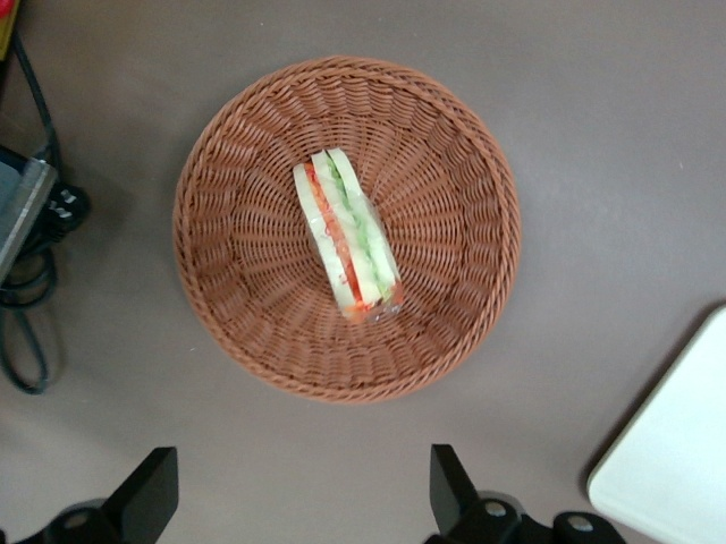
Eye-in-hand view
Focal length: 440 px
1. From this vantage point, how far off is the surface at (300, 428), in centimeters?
~47.3cm
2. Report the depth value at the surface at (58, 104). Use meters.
~0.401m
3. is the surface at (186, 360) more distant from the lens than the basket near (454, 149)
yes
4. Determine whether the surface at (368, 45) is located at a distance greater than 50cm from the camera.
no
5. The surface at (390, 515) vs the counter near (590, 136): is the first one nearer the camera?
no
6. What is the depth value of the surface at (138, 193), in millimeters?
~418mm
